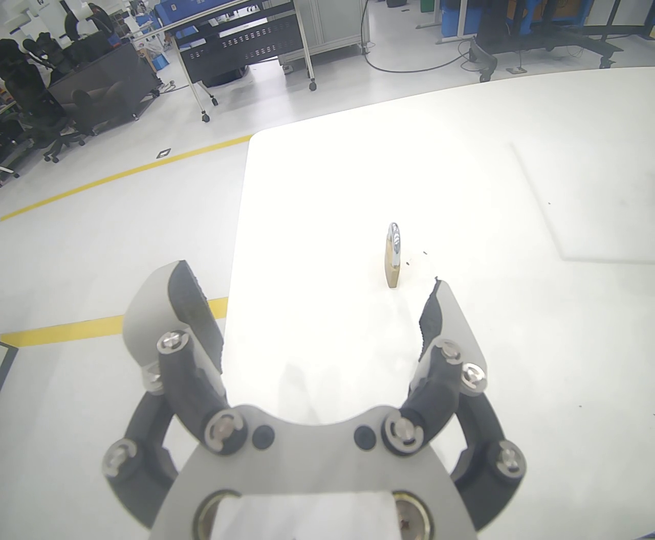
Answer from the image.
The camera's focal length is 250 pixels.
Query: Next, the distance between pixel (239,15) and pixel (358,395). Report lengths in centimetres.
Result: 312.1 cm
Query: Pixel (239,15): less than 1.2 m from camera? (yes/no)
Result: no
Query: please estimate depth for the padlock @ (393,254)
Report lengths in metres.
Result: 0.208 m
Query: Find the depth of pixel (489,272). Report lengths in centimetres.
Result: 23.4 cm
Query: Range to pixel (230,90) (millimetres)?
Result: 2800 mm
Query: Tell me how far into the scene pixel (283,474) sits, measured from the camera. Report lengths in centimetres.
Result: 5.3 cm
